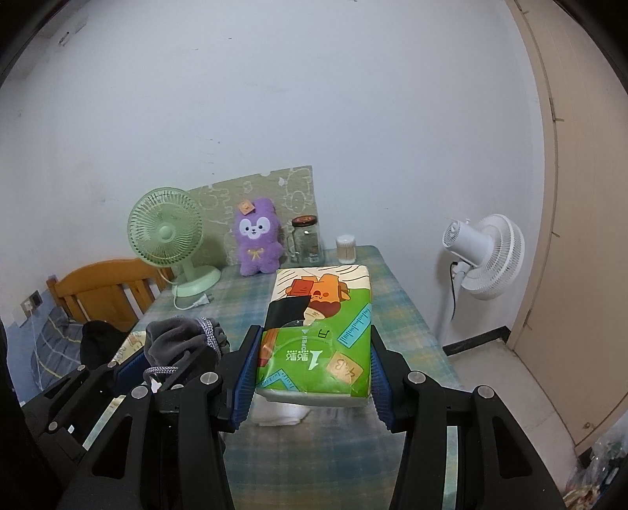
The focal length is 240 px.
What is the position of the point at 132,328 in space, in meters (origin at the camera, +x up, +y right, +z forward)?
(-0.270, -0.841, 0.878)

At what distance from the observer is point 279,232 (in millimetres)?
748

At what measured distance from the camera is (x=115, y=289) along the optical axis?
0.782 meters

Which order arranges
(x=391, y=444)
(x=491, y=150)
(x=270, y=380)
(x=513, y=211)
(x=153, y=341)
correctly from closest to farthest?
(x=270, y=380), (x=153, y=341), (x=391, y=444), (x=491, y=150), (x=513, y=211)

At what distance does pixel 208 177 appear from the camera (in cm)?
66.7

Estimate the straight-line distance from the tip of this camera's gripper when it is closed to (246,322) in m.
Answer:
0.413

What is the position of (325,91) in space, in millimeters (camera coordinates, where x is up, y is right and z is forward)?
(525, 40, 570)

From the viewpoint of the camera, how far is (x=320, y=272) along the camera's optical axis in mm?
131

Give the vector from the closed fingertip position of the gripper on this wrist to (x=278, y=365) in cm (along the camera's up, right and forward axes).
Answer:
(-0.4, -1.6, -3.1)

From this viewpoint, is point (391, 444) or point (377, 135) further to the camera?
point (377, 135)

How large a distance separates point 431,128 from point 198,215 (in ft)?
2.493

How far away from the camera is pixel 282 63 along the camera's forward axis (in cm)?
51.6

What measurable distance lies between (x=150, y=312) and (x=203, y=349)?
0.613 meters

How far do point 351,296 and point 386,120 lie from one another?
2.357 feet

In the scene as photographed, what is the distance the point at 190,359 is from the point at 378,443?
0.255 m

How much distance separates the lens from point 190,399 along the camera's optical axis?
62 mm

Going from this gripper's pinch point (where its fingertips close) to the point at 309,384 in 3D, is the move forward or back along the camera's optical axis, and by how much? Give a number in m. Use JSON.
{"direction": "back", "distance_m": 0.039}

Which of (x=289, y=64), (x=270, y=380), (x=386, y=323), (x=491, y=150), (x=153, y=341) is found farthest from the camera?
(x=491, y=150)

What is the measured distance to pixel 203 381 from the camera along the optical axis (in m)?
0.073

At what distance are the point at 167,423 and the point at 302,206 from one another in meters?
0.717

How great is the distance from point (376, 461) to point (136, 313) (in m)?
1.084

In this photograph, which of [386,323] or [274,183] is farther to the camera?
[274,183]

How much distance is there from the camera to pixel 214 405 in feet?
0.216

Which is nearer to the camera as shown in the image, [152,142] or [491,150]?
[152,142]

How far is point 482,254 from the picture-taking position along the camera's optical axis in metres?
0.607

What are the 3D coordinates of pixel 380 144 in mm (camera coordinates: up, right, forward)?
(387, 212, 651)

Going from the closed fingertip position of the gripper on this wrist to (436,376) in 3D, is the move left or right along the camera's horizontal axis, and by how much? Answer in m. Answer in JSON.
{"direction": "right", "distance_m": 0.190}
